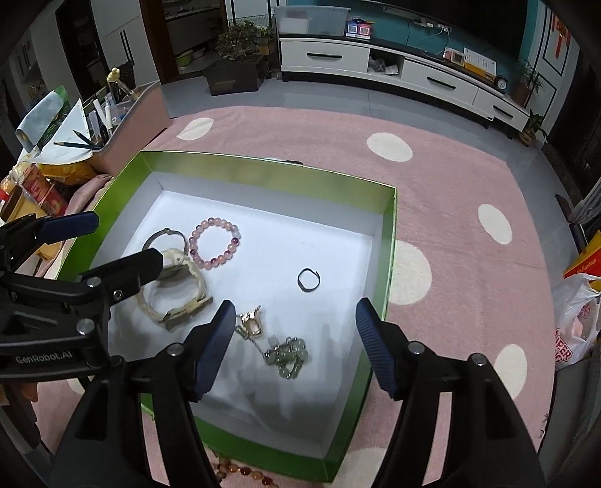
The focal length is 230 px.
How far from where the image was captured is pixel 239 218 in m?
0.24

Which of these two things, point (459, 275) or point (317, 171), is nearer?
point (317, 171)

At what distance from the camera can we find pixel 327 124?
0.33 meters

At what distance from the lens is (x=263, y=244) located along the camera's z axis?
0.22m

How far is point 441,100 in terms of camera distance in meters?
1.21

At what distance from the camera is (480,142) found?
1104 mm

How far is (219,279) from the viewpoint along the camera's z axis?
0.680 ft

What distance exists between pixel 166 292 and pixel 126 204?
0.12 metres

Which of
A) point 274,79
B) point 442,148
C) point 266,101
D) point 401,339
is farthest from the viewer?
point 274,79

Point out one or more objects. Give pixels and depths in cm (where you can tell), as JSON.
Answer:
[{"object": "dark ring", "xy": [308, 280]}, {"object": "amber bead string", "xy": [240, 471]}, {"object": "cream watch", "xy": [177, 297], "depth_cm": 19.7}, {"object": "pink bead bracelet", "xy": [215, 240]}, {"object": "gold pendant", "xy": [250, 323], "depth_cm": 17.5}, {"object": "green box", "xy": [391, 240], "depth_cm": 14.2}]

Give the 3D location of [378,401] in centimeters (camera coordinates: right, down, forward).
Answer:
(6.7, 13.0, 14.9)

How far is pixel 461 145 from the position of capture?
311 mm

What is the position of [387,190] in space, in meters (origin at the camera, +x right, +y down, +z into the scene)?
(0.071, -0.042, 0.169)

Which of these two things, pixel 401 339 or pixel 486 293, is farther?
pixel 486 293

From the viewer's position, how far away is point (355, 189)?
0.586 feet

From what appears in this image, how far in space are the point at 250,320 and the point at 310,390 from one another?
7.5cm

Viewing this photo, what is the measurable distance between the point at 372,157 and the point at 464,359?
0.27 meters

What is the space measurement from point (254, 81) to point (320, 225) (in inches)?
60.43
